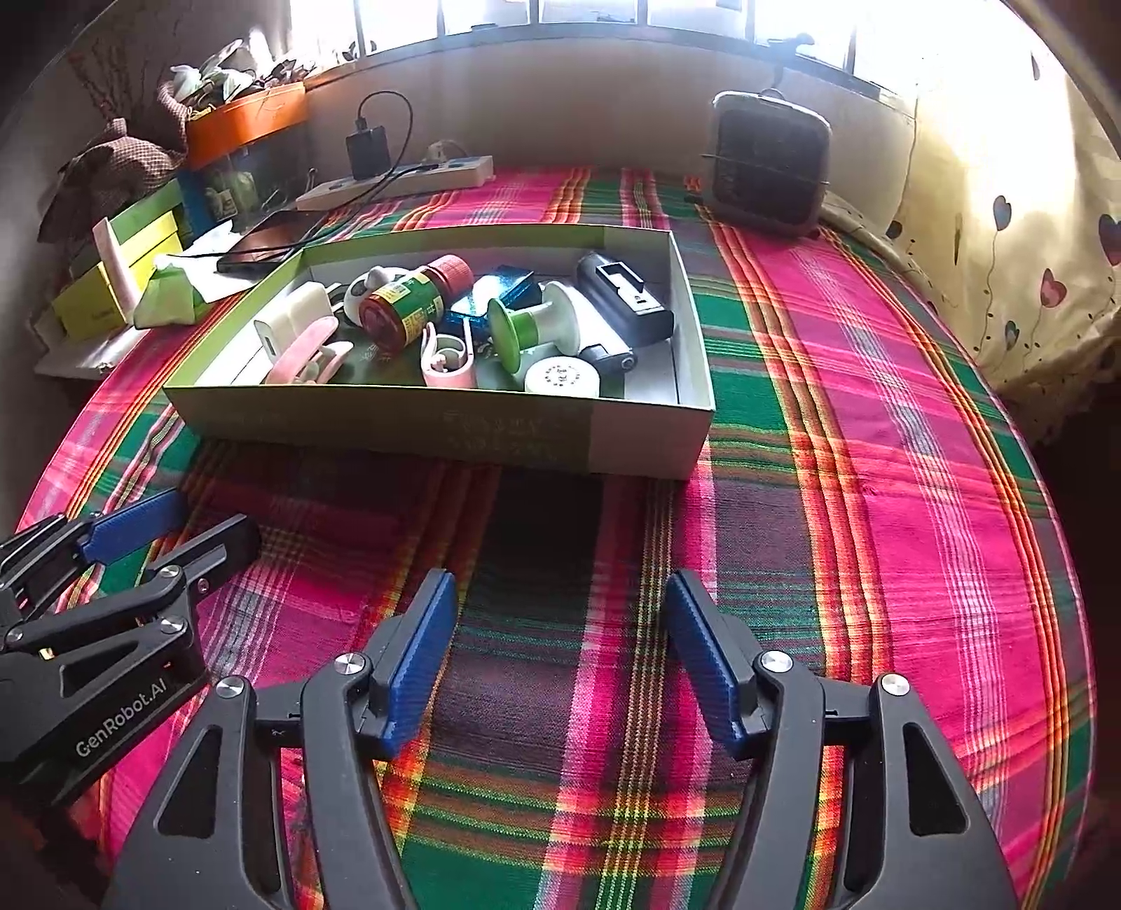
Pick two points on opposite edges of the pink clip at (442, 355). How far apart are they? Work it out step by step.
Actual span ≈ 2.2 cm
Edges: (420, 357), (474, 354)
Span in pixels = √((474 − 420)² + (357 − 354)²) = 54 px
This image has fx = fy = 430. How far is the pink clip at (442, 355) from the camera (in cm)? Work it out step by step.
Depth = focal length × actual span ÷ span in pixels = 430 × 2.2 ÷ 54 = 17.5 cm
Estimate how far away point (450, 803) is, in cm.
8.5
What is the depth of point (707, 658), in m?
0.080
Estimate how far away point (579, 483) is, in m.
0.148
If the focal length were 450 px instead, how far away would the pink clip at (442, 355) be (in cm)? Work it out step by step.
Depth = focal length × actual span ÷ span in pixels = 450 × 2.2 ÷ 54 = 18.3 cm
